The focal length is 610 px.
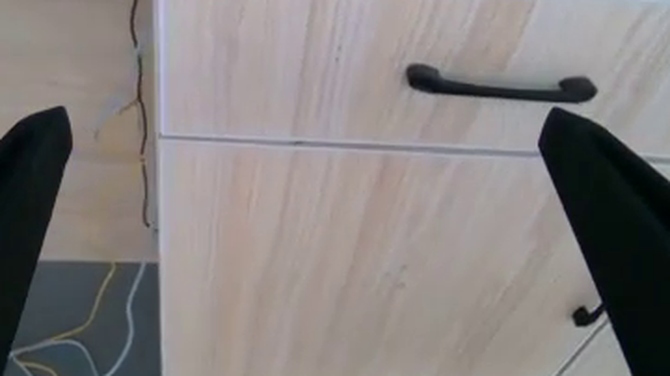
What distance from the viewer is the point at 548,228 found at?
0.54 m

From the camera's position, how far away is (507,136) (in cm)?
45.7

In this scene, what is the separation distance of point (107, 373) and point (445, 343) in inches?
26.97

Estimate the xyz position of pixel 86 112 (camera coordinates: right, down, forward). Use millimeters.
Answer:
(-398, -119, 945)

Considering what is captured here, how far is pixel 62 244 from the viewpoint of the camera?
1.16m

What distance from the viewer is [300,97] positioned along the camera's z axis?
0.41m

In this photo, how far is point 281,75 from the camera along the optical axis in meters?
0.39

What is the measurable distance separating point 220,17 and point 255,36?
25 mm

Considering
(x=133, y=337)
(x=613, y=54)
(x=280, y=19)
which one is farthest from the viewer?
(x=133, y=337)

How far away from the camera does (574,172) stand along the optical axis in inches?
5.09

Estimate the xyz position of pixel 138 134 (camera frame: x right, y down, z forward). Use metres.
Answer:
(-0.325, -0.086, 0.991)

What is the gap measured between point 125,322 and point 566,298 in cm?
80.9

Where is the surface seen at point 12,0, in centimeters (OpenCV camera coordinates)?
(-44.8, -25.9, 79.8)

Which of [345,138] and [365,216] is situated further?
[365,216]

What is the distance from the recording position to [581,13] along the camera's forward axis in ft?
1.28

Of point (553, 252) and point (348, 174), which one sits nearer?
point (348, 174)

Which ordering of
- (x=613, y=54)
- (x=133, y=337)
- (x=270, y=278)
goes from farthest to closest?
(x=133, y=337) → (x=270, y=278) → (x=613, y=54)

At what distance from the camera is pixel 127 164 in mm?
1030

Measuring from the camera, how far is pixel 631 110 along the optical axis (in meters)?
0.46

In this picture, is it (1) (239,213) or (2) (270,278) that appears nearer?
(1) (239,213)

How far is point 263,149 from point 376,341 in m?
0.29

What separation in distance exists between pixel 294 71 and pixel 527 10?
0.15 meters

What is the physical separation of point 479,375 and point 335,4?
501 millimetres
